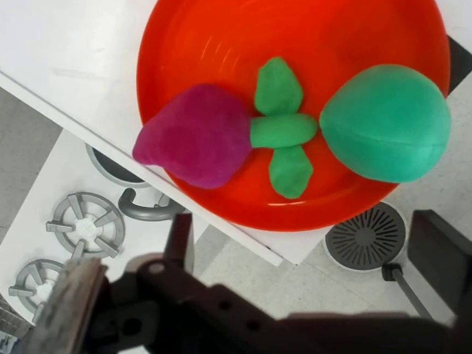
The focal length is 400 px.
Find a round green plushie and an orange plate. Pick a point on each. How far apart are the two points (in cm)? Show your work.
Round green plushie: at (386, 123), depth ≈ 19.8 cm
Orange plate: at (286, 25), depth ≈ 24.1 cm
Difference in the image plane ≈ 7.9 cm
Depth difference = 24.1 - 19.8 = 4.3 cm
Total distance = √(difference in the image plane² + depth difference²) = √(7.9² + 4.3²) = 9.0 cm
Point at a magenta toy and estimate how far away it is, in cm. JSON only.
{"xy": [205, 140], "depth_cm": 22.4}
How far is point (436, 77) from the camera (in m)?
0.231
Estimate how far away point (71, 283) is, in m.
0.104
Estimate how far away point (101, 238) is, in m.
0.720
